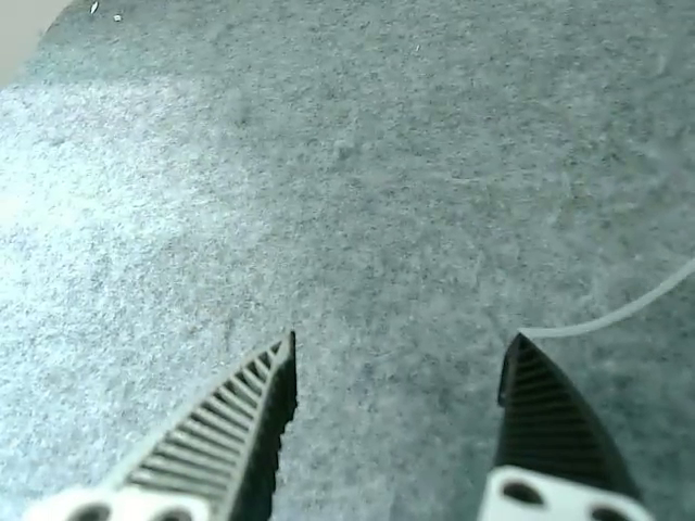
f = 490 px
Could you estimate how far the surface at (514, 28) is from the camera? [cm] Around 27.3 cm.
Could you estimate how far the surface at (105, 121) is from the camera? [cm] Around 34.0 cm.
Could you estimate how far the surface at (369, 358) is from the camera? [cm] Around 19.3 cm.
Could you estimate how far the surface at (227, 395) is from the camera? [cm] Around 9.4 cm.
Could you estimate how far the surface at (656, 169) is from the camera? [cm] Around 20.2 cm.
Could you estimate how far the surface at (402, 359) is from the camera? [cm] Around 18.9 cm.
